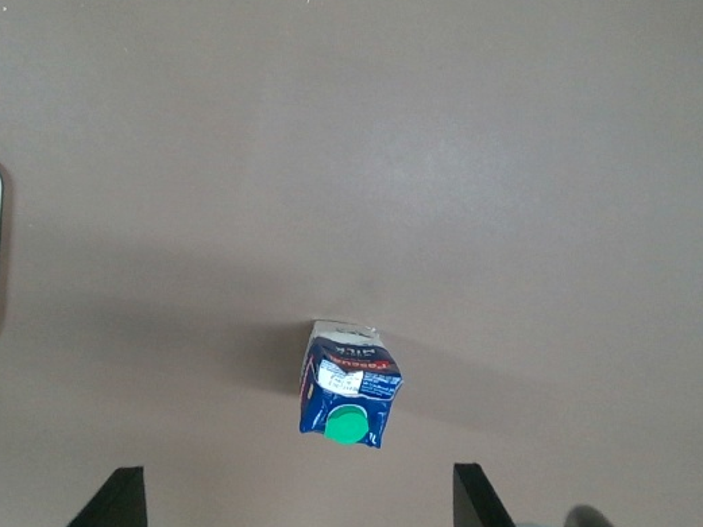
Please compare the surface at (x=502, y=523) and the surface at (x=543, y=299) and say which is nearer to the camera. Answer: The surface at (x=502, y=523)
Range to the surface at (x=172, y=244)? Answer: Around 59.1 cm
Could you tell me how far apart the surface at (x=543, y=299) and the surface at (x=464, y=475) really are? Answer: Around 50.2 cm
